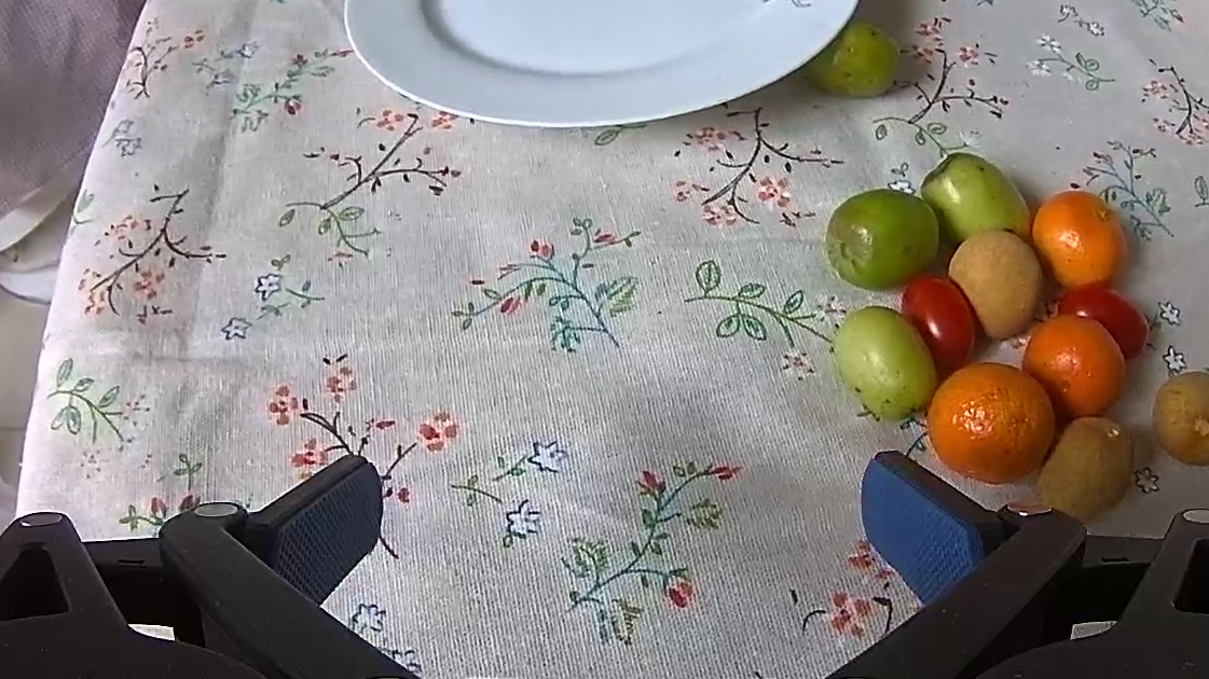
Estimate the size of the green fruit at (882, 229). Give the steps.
Physical size ≈ 2.9 cm
Edges: (882, 189), (882, 289)
Apparent size = 289 − 189 = 100 px
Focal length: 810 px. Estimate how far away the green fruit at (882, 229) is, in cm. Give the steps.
Distance = focal length × physical size / apparent size = 810 × 2.9 / 100 = 23.5 cm
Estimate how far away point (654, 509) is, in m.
0.194
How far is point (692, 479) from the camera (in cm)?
19.9
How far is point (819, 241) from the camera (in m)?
0.244
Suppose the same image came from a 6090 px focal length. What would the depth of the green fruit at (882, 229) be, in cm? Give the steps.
Distance = focal length × physical size / apparent size = 6090 × 2.9 / 100 = 176.6 cm
